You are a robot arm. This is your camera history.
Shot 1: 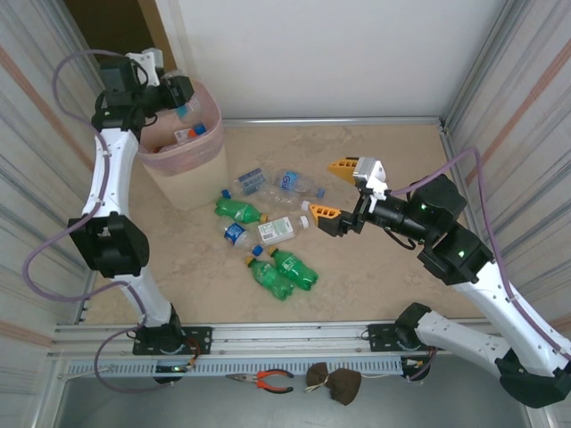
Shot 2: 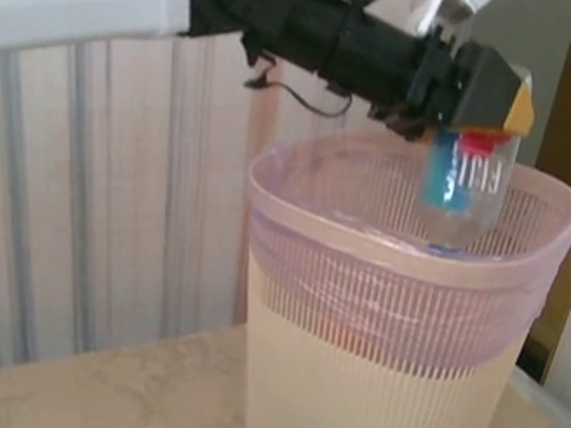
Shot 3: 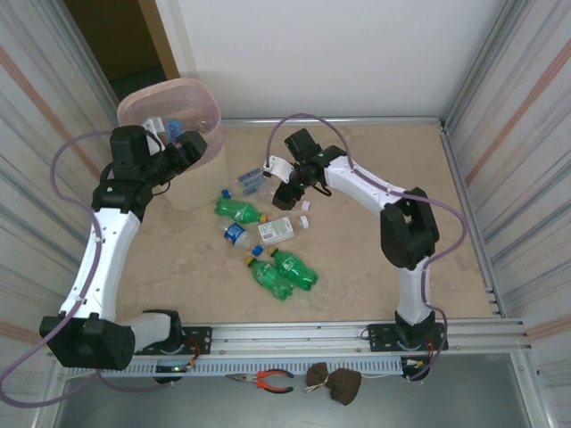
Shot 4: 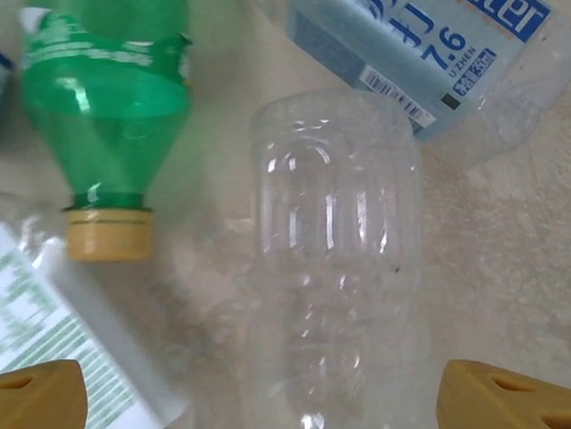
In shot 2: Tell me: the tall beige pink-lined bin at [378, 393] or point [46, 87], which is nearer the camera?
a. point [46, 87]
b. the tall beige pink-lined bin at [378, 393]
b. the tall beige pink-lined bin at [378, 393]
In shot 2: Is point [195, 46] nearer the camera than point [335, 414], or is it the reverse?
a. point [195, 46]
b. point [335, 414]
b. point [335, 414]
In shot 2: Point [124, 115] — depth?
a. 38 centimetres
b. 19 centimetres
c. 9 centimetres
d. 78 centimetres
d. 78 centimetres
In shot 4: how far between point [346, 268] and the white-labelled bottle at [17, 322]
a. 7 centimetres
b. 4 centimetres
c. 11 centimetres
c. 11 centimetres
